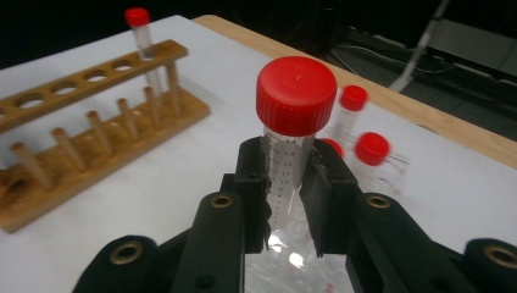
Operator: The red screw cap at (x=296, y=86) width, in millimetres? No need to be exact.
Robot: Something like 16 mm.
